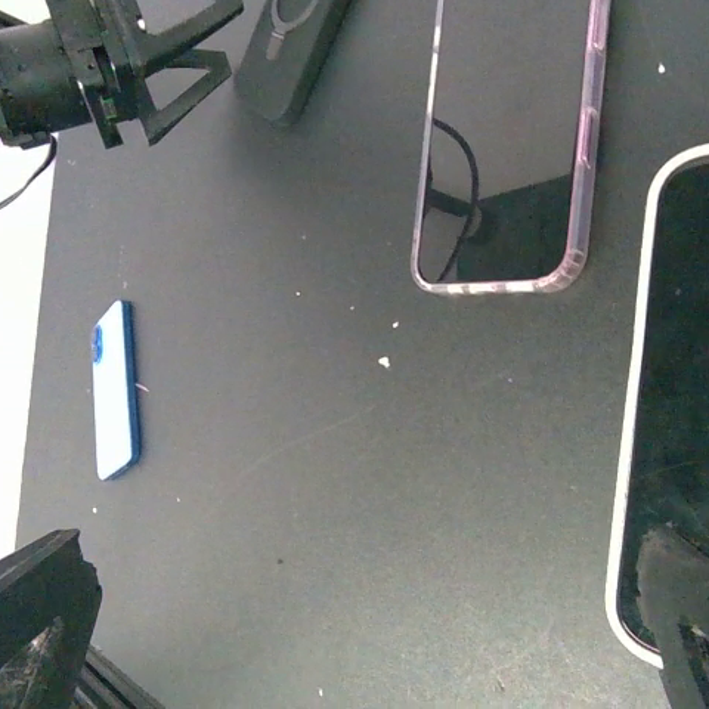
Give the horizontal offset in the image from the fingertips to the phone case at column 287, row 55.
Answer: Left by 1.8 in.
How far must the end effector move forward until its tips are level with the phone case at column 287, row 55?
Answer: 12.2 in.
